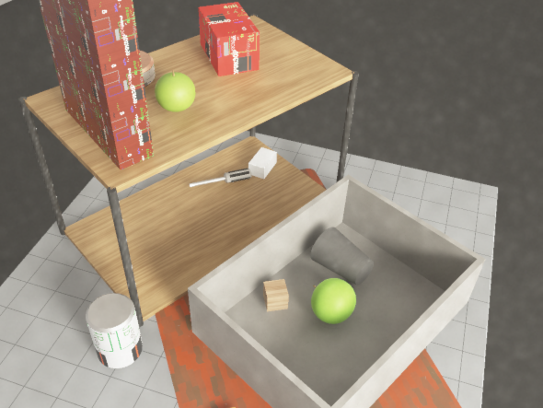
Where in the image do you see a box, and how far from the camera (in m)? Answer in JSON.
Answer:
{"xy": [229, 39], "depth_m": 0.988}

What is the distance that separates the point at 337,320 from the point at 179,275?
0.304 metres

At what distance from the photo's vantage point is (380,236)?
115.3 centimetres

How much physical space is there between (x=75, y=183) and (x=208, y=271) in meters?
1.633

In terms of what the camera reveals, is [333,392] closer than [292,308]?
Yes

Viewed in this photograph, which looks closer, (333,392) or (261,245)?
(333,392)

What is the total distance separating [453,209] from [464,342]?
33.4 cm

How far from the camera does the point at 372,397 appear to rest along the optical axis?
2.975ft

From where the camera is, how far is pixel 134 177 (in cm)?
83.4

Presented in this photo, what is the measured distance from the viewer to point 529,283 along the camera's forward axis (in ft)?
7.304

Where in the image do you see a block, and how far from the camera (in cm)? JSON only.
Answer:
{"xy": [262, 162], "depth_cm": 129.0}

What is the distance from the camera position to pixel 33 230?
2348mm

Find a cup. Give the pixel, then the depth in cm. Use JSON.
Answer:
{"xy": [341, 256], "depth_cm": 106.8}

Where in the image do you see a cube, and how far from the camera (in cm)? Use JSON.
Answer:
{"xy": [275, 295], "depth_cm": 103.2}

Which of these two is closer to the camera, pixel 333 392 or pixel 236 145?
pixel 333 392

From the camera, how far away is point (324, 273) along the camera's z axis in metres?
1.120

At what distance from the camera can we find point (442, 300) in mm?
934

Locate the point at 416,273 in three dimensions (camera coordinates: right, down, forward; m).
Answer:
(0.276, 0.131, 1.126)

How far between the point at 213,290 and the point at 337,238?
0.833ft

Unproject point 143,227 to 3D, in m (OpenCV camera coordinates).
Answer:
(-0.256, 0.046, 1.185)

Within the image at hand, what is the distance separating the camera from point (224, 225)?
1195 mm
